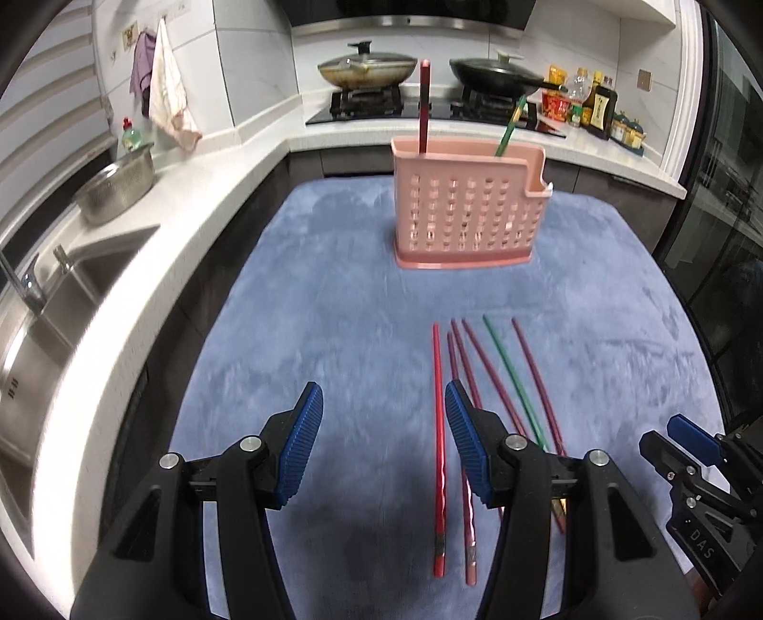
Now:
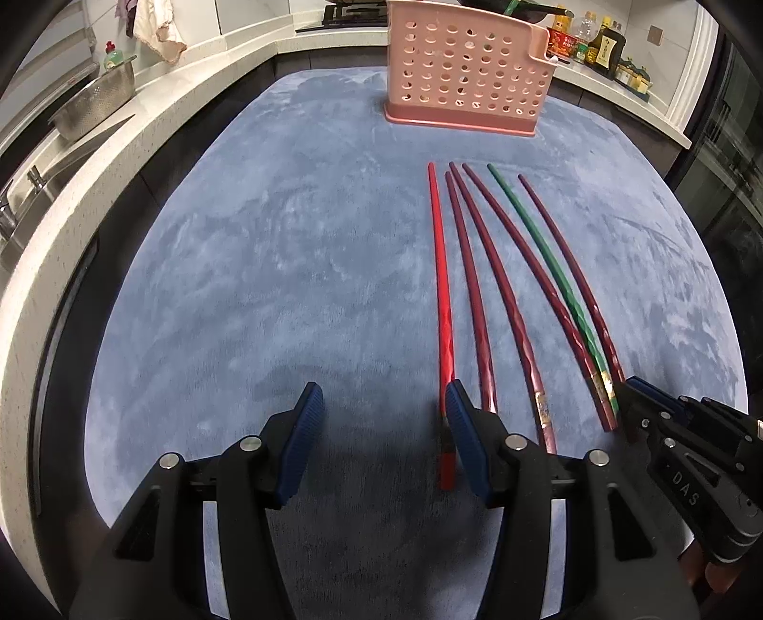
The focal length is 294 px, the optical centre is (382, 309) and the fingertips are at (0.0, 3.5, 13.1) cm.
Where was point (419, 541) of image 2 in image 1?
[421, 606]
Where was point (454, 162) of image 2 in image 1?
[455, 319]
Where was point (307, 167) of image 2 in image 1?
[331, 325]
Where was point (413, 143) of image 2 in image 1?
[420, 296]
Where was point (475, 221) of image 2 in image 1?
[469, 382]
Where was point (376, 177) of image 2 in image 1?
[390, 341]
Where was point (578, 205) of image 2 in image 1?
[563, 340]
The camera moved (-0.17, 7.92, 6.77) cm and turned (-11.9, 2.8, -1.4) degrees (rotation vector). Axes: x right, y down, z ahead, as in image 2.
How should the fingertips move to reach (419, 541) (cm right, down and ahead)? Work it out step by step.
Same point in image 1: (421, 606)
Lens distortion: too large to triangulate
Estimated depth ≈ 11.1 cm
Right of the camera ≈ 1.8 cm
Down from the camera ≈ 11.4 cm
Offset = (right, down, depth) − fingertips = (1.8, 11.4, 11.1) − (0.0, 3.5, 13.1) = (1.8, 7.9, -2.0) cm
Would closing now pinch that exact spot? no
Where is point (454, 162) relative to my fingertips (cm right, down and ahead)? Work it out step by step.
Same point in image 1: (455, 319)
Lens distortion: too large to triangulate
Estimated depth ≈ 23.8 cm
Right of the camera ≈ 6.5 cm
Down from the camera ≈ -13.4 cm
Offset = (right, down, depth) − fingertips = (6.5, -13.4, 23.8) − (0.0, 3.5, 13.1) = (6.5, -16.9, 10.7) cm
Would closing now pinch that exact spot? no
